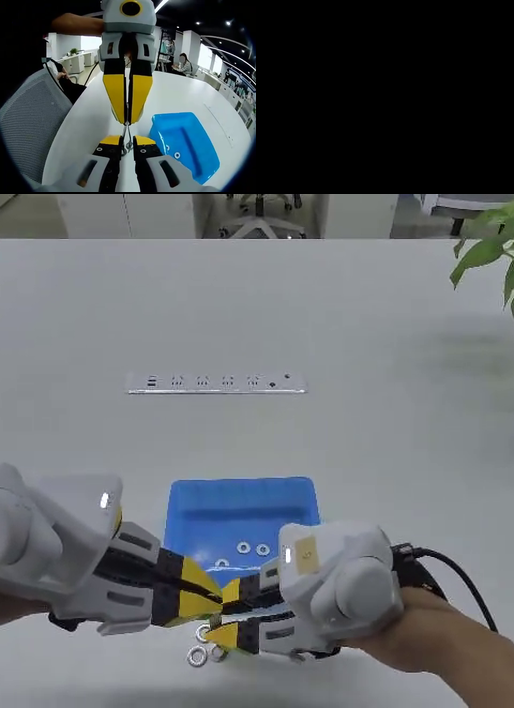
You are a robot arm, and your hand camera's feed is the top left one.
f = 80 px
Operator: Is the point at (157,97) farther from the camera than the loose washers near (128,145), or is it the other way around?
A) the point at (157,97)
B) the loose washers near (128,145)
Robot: A)
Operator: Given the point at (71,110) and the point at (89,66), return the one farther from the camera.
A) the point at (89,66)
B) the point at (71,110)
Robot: A)
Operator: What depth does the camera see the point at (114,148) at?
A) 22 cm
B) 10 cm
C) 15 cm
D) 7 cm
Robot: D)
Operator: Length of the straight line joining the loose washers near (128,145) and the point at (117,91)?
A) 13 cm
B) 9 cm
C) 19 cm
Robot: A)
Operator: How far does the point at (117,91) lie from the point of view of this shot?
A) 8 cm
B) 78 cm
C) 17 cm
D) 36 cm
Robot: A)
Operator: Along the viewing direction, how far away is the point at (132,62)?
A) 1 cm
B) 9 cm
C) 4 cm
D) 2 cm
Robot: B)
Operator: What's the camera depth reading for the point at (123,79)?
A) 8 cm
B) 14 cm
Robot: A)
